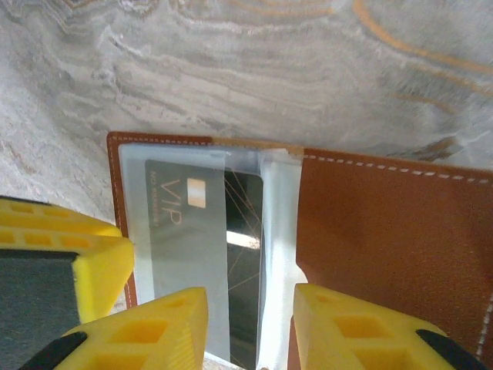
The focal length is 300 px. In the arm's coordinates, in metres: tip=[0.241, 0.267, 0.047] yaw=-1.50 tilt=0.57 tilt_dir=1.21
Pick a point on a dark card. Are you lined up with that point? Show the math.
Dark card: pixel (246, 223)
Where the gripper would land: (281, 268)
Error right in the picture ≈ -0.012 m
Error up in the picture ≈ 0.017 m
Picture right, in the arm's axes = (cos(yaw), sin(yaw)) = (cos(-1.50), sin(-1.50)) = (0.071, -0.997)
Picture up, in the arm's axes = (-sin(yaw), cos(yaw)) = (0.997, 0.071)
Move = error right · picture right + error up · picture up = -0.012 · (0.071, -0.997) + 0.017 · (0.997, 0.071) = (0.016, 0.013) m
Goal = tip + move = (0.241, 0.267) + (0.016, 0.013) = (0.257, 0.280) m
Length of the move = √(0.016² + 0.013²) = 0.021 m
Lined up (within 0.02 m)? 0.021 ≥ 0.02, so no
